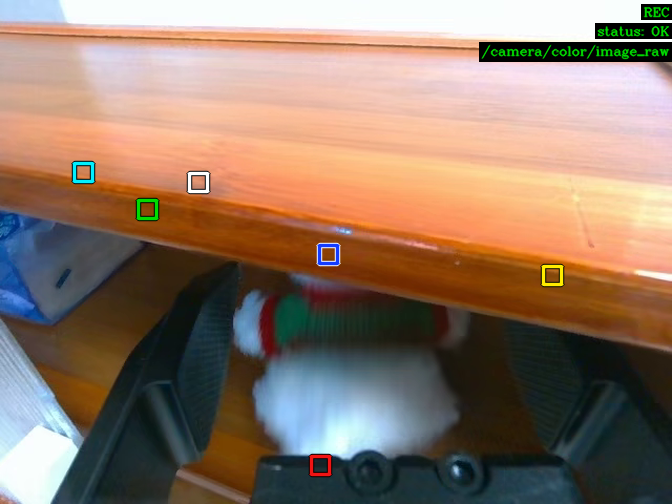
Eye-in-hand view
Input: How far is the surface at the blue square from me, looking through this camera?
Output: 7.6 cm
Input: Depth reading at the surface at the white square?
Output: 8.6 cm
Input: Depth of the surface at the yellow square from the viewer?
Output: 6.5 cm
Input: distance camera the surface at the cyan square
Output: 9.1 cm
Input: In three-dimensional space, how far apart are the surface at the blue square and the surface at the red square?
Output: 3.5 cm
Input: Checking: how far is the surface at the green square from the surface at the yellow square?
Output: 7.5 cm
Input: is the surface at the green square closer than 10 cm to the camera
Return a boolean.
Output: true
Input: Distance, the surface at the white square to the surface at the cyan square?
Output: 2.8 cm
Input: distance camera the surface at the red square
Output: 6.4 cm
